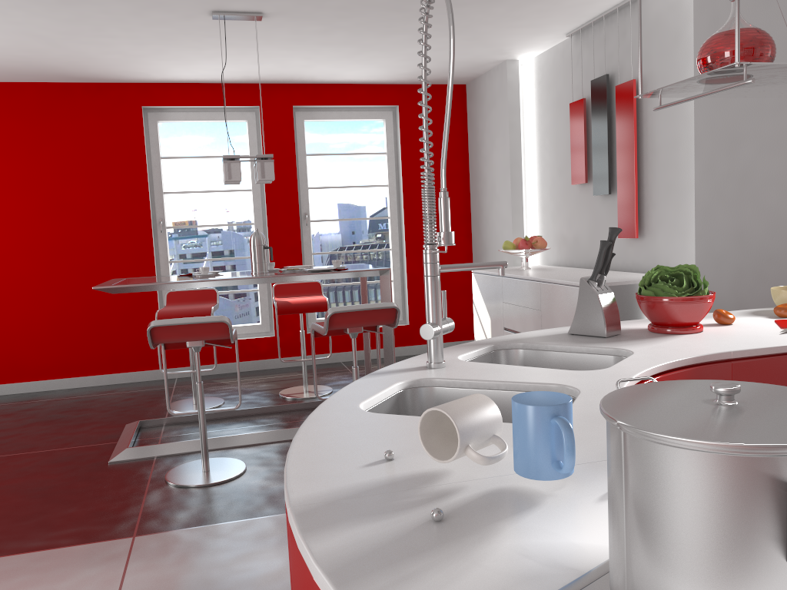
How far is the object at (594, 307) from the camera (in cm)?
210.2
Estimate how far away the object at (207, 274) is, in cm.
452.3
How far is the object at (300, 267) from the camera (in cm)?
468.2
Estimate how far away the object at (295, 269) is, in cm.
438.3
